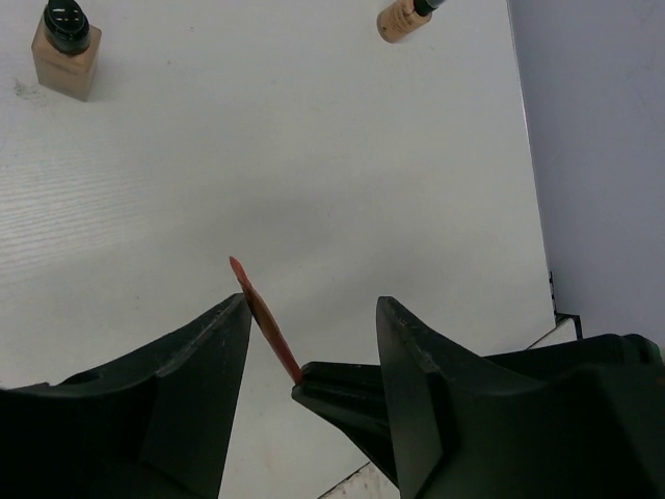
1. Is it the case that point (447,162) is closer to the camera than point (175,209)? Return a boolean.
False
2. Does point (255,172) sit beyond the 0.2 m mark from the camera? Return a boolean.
True
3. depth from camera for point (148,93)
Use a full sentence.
The range from the camera to point (148,93) is 0.333 m.
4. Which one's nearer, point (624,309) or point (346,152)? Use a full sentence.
Comparing point (624,309) and point (346,152), the smaller distance from the camera belongs to point (346,152).
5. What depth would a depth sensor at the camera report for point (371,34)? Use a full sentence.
The camera sees point (371,34) at a depth of 0.455 m.
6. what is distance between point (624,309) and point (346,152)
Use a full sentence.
Between point (624,309) and point (346,152), the distance is 0.528 m.
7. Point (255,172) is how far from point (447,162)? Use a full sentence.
Point (255,172) lies at a distance from point (447,162) of about 0.267 m.
